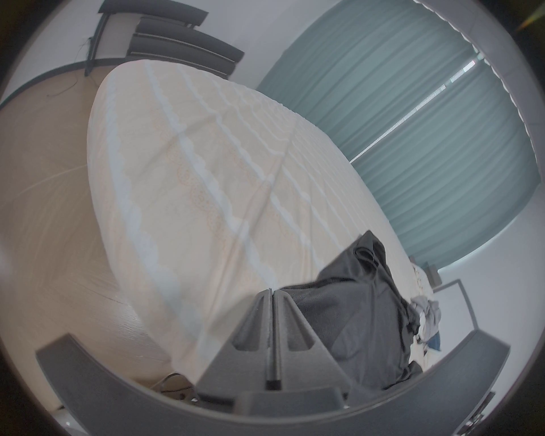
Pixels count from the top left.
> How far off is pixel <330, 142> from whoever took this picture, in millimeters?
Measured from the camera, pixel <330, 142> is 1006 mm away.
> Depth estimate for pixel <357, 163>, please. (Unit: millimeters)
Looking through the camera, pixel <357, 163> is about 1365 mm away.
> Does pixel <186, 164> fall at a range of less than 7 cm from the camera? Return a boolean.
False
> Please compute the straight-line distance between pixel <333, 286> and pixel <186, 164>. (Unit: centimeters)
The actual distance between pixel <333, 286> and pixel <186, 164> is close to 20.4 cm.
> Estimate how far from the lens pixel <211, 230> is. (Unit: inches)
From the lens, pixel <211, 230> is about 4.5 in away.
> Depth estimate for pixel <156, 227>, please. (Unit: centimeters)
From the viewpoint of this photo, pixel <156, 227> is 8.7 cm away.
